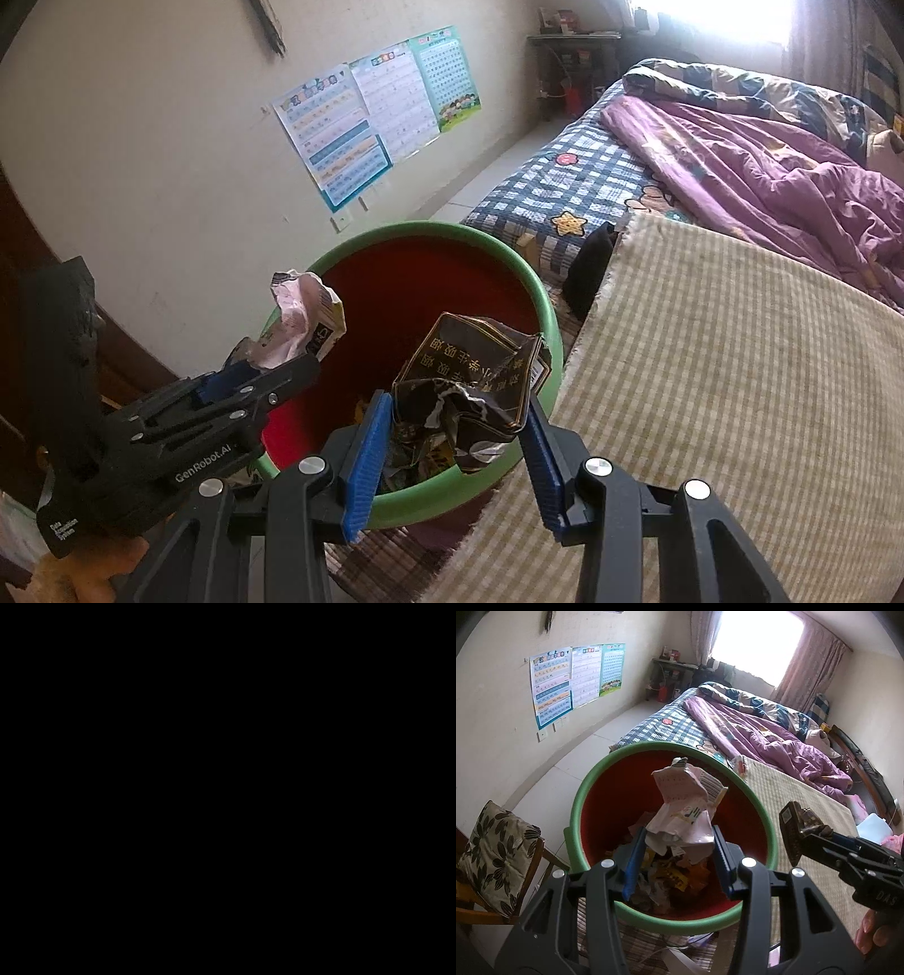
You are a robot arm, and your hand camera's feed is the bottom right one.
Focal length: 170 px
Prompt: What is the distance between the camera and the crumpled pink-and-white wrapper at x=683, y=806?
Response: About 10.6 cm.

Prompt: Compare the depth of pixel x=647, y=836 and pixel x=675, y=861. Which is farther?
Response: Pixel x=675, y=861.

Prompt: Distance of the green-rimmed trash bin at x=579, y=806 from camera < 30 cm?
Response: Yes.

